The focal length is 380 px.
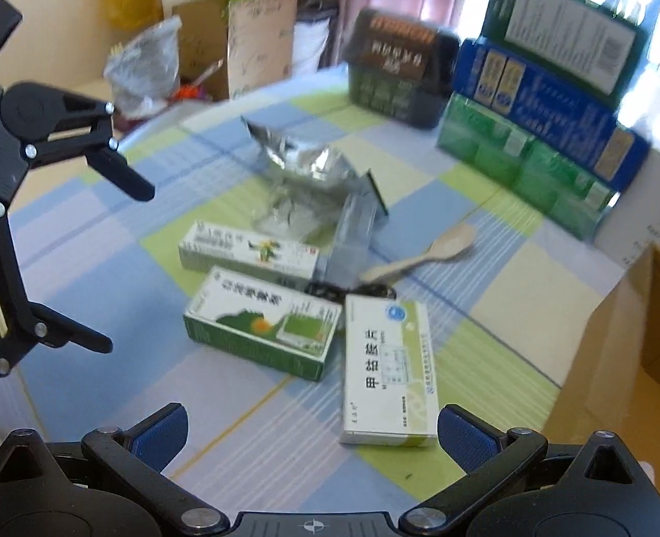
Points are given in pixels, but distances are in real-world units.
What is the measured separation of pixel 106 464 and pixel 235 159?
46.2 cm

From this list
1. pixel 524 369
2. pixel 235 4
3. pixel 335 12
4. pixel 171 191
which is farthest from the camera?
pixel 335 12

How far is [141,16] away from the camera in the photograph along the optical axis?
113.8cm

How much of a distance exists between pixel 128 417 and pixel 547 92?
22.47 inches

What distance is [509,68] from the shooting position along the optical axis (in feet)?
1.376

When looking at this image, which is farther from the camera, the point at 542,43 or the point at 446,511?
the point at 542,43

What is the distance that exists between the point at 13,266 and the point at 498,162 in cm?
55.0

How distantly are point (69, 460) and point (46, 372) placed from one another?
0.891ft

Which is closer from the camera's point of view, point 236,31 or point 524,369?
point 524,369

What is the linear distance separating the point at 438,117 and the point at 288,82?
28.4 cm

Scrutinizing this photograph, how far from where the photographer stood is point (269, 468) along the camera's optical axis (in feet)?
0.791

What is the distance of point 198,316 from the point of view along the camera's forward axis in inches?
11.28

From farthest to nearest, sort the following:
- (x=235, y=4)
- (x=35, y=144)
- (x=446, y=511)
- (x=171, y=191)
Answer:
(x=235, y=4) > (x=171, y=191) > (x=35, y=144) > (x=446, y=511)

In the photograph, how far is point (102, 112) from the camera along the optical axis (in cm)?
19.2

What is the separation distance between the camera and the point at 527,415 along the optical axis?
29.0 centimetres

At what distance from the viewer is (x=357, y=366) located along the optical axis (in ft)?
0.916

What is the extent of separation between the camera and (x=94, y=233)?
1.215 ft

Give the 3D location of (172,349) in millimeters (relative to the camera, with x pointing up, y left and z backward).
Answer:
(-64, 129, -294)

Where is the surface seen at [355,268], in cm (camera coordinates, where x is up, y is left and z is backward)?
(0.0, -2.2, -33.6)

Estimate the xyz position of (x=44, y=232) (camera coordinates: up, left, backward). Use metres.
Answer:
(0.053, 0.331, -0.363)

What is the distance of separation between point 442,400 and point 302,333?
127 millimetres

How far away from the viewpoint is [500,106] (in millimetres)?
459

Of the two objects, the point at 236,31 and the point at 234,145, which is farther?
the point at 236,31
